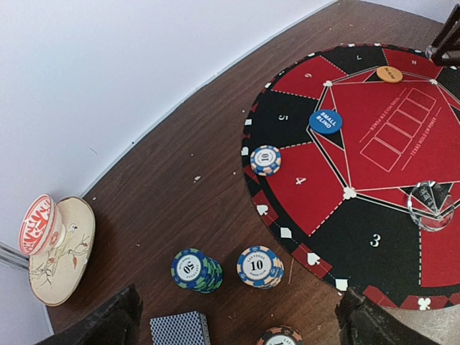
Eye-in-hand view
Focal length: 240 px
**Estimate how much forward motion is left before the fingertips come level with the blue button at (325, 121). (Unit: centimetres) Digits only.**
26.6

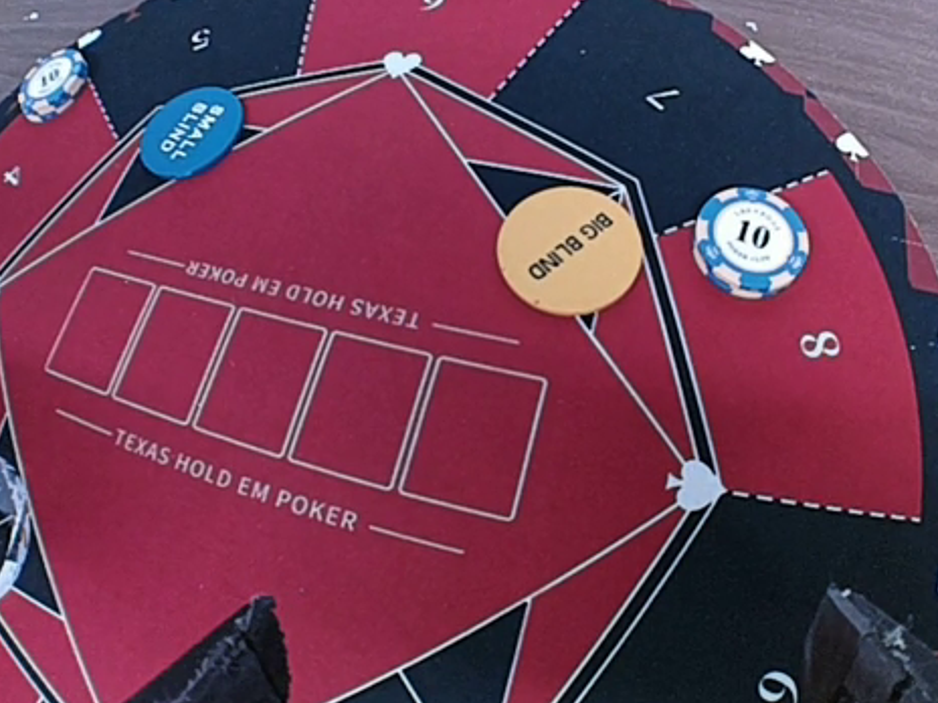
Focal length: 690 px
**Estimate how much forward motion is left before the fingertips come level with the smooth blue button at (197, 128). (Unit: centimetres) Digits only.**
20.0

